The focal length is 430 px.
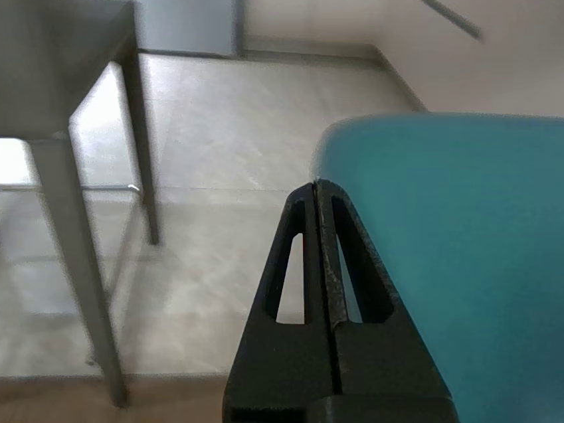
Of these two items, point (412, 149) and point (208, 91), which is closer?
point (412, 149)

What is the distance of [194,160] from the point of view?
145.1 cm

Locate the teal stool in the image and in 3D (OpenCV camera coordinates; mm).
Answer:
[519, 268], at (125, 30, 225)

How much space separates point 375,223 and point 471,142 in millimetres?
137

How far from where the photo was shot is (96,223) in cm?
115.8

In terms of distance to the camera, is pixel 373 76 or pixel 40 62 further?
pixel 373 76

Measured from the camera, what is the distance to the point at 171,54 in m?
2.165

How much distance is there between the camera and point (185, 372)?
2.777ft

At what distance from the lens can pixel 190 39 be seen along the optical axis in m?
2.136

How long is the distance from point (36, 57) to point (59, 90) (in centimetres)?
4.3

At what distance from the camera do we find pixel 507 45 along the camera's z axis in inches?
47.33

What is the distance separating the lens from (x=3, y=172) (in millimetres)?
1291

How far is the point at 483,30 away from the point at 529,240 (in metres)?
1.306

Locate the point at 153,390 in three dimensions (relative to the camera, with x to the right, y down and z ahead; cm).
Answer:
(-24.4, 34.0, 81.2)

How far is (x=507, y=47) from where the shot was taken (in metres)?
1.202

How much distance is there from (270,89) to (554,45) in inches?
47.29

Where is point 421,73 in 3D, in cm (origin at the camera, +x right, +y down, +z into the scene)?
(57.2, -56.6, 174.7)

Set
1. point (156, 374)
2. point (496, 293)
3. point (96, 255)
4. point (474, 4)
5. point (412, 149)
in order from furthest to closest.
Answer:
point (474, 4), point (156, 374), point (96, 255), point (412, 149), point (496, 293)
